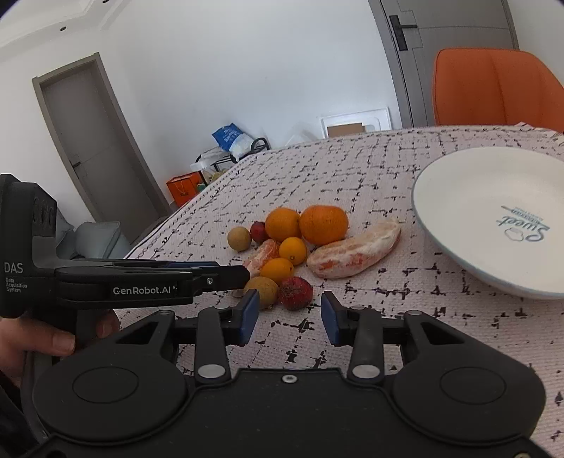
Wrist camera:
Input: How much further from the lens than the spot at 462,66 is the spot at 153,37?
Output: 1.12m
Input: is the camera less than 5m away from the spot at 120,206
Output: yes
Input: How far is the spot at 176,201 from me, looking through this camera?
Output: 2.60m
